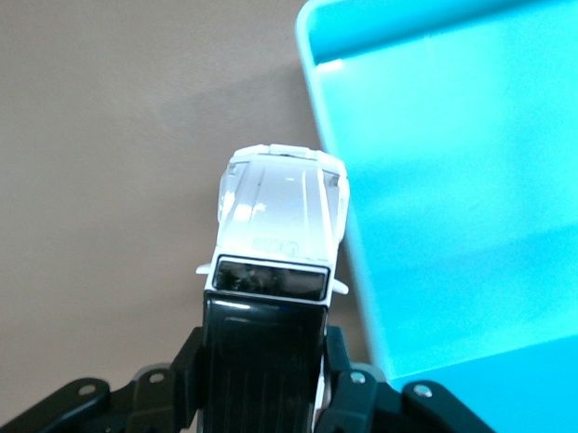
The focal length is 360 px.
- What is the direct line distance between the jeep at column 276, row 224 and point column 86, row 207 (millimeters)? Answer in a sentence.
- The distance of the jeep at column 276, row 224 from point column 86, row 207 is about 239 mm.
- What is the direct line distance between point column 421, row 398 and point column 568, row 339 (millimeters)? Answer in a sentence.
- The distance of point column 421, row 398 from point column 568, row 339 is about 329 mm.
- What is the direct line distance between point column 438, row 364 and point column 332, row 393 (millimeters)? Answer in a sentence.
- The distance of point column 438, row 364 from point column 332, row 393 is about 273 mm.
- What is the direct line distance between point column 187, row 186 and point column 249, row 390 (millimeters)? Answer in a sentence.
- The distance of point column 187, row 186 from point column 249, row 390 is about 206 mm.
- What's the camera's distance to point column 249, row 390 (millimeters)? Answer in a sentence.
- From where the picture was taken, point column 249, row 390 is about 128 mm away.
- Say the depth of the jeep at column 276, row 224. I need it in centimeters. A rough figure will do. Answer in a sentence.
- The camera is separated from the jeep at column 276, row 224 by 13 cm.
